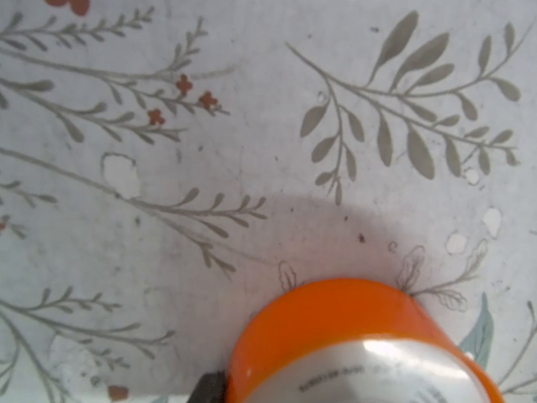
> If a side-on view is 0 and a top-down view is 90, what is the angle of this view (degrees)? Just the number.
77
